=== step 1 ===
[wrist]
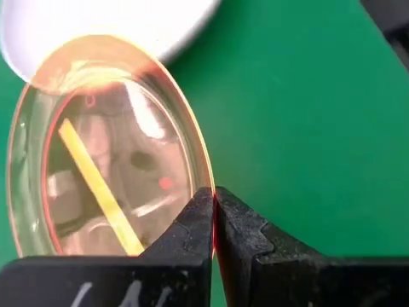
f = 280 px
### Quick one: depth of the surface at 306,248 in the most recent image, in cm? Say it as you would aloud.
Six centimetres

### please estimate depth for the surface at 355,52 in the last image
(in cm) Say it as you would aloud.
Eighteen centimetres

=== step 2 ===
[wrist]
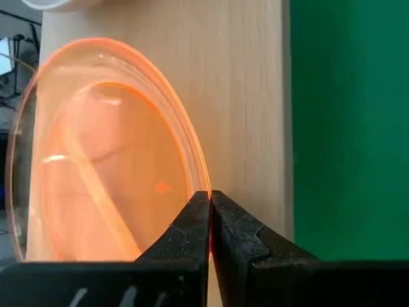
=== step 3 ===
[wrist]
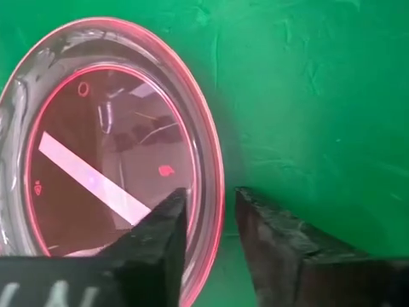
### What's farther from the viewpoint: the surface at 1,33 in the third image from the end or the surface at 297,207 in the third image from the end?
The surface at 1,33 in the third image from the end

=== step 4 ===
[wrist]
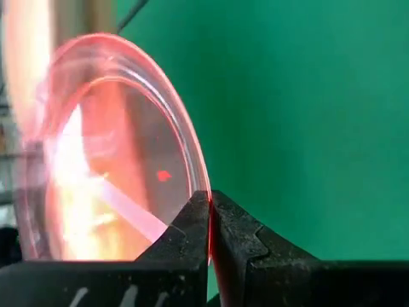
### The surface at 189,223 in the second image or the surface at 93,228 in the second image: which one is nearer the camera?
The surface at 189,223 in the second image

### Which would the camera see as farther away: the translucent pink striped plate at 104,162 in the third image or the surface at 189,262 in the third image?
The translucent pink striped plate at 104,162 in the third image

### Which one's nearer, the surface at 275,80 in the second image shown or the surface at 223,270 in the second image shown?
The surface at 223,270 in the second image shown

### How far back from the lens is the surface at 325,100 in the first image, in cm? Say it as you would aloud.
Seventeen centimetres

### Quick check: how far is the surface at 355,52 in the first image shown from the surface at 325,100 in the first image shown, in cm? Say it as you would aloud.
Four centimetres

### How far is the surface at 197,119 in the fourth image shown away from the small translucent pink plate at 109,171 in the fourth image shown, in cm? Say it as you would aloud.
Twenty-two centimetres

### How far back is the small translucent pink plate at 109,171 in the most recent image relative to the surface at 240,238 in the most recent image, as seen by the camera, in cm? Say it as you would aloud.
Nine centimetres

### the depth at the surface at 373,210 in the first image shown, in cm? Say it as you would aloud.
Fifteen centimetres

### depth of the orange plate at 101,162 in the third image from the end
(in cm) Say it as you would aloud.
Sixteen centimetres

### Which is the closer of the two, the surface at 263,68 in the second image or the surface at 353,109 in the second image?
The surface at 263,68 in the second image

